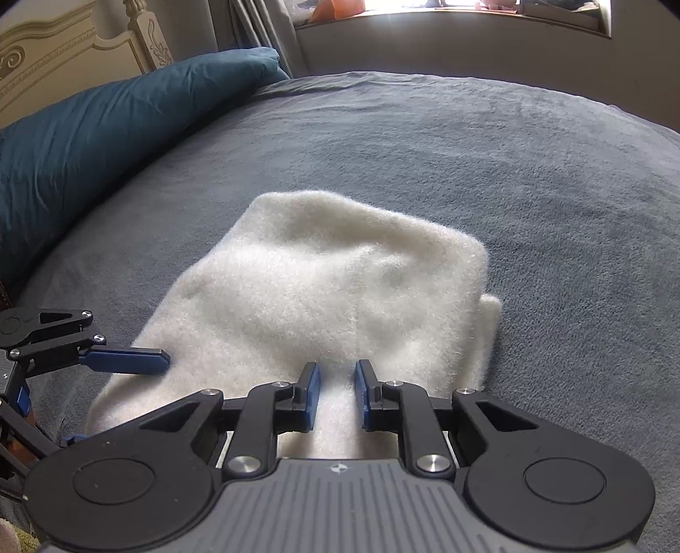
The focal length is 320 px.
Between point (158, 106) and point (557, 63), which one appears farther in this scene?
point (557, 63)

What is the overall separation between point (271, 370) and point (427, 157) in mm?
325

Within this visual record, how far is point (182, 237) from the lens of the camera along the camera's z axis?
0.37m

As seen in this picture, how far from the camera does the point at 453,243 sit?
0.18 meters

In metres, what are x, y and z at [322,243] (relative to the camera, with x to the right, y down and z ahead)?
(-0.013, -0.024, 0.232)

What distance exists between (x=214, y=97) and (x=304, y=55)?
102.0cm

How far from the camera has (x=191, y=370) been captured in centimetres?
15.6

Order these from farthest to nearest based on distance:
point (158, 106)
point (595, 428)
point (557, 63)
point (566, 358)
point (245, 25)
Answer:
point (245, 25) → point (557, 63) → point (158, 106) → point (566, 358) → point (595, 428)

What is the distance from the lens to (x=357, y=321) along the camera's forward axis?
0.527 feet

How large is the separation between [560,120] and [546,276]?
366 mm

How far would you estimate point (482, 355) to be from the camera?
0.565 feet

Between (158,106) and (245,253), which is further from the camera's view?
(158,106)

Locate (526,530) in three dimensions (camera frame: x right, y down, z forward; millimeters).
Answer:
(32, 42, 35)

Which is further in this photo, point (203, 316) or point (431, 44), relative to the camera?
point (431, 44)

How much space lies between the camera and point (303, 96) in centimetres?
69.8

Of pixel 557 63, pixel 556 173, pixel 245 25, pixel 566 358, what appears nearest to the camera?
pixel 566 358

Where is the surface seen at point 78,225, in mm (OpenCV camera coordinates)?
(-599, -128, 553)

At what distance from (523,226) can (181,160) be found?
2.058 feet

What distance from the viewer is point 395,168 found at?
1.190 feet

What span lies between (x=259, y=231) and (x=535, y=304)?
0.22 meters

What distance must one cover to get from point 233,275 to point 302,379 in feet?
0.33

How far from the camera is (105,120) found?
1.784 feet

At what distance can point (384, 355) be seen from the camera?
147 millimetres
